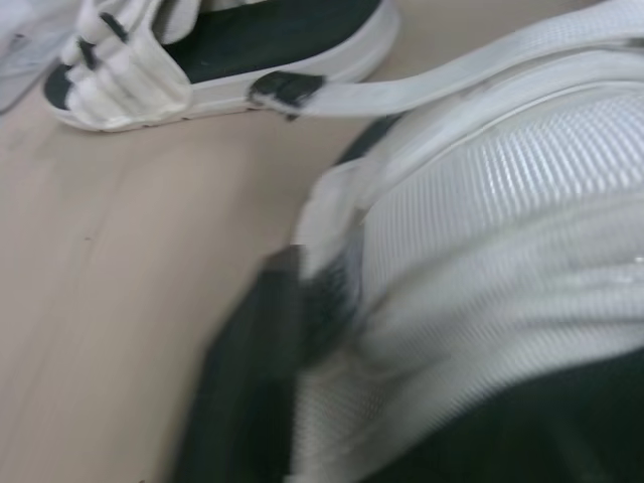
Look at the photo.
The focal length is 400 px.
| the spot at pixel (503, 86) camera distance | 90 mm |
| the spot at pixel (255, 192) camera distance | 183 mm |
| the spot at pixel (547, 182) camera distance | 70 mm |
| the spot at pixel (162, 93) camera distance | 222 mm |
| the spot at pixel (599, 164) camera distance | 68 mm |
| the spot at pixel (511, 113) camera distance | 84 mm |
